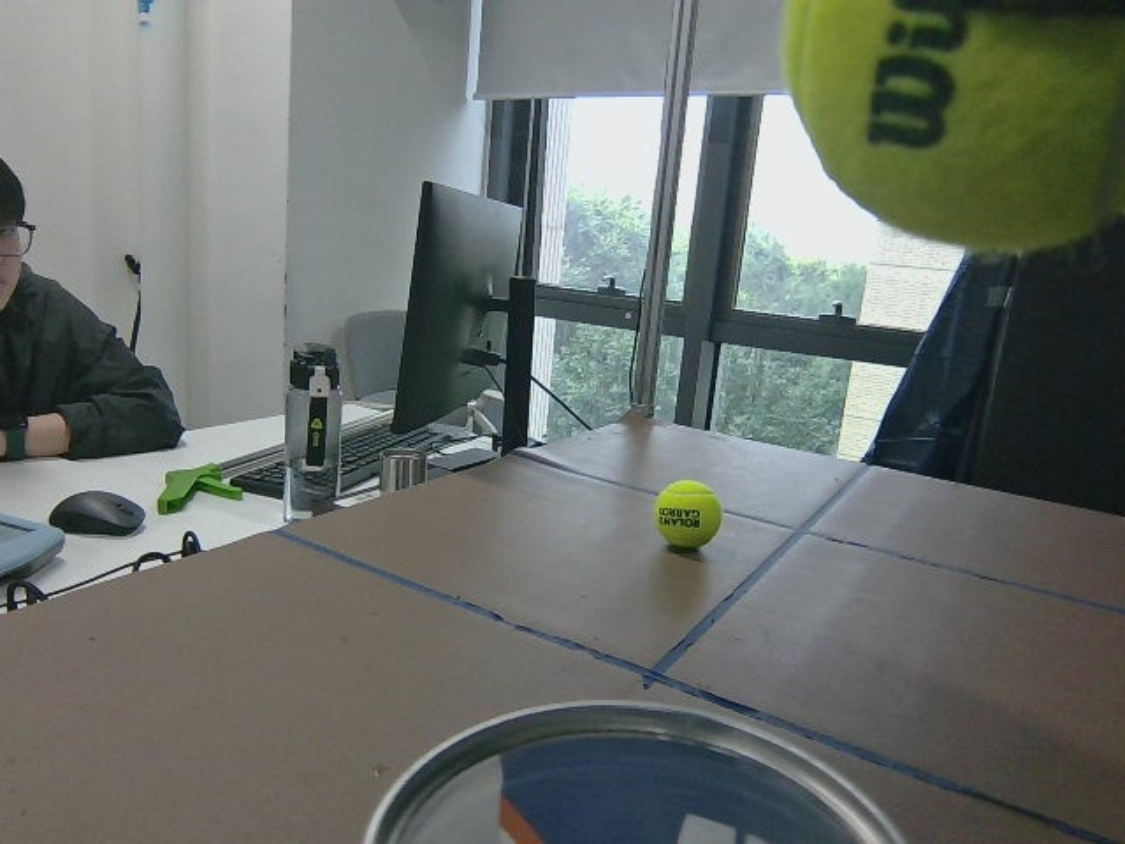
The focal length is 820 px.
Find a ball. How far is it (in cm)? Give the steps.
Position in the image: (689, 510)
Endpoints: (654, 514), (721, 514)
Apparent size = 721 - 654 = 67 px
Real size ≈ 6.5 cm
Distance from the camera = focal length × real size / apparent size = 820 × 6.5 / 67 = 79.6 cm
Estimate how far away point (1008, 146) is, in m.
0.12
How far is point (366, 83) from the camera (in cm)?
240.8
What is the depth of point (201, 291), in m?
2.43
